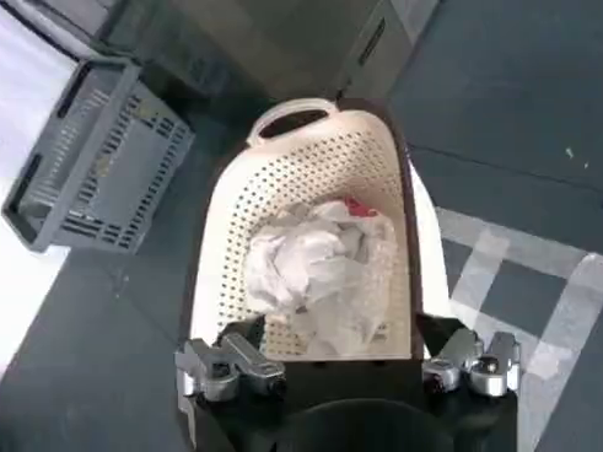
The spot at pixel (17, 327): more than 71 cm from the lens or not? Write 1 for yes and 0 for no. 1
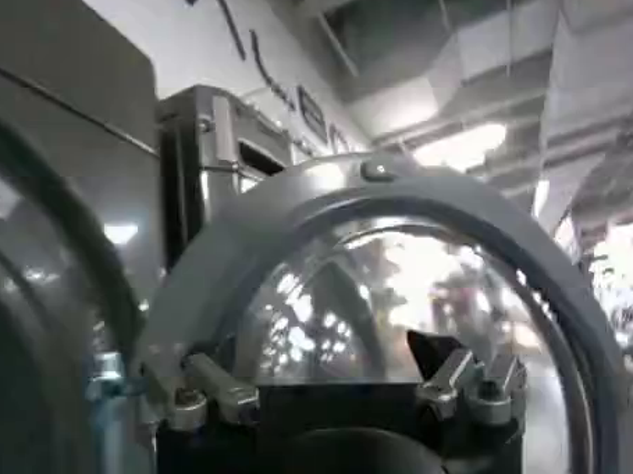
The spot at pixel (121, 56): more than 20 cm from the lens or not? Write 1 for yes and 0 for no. 1
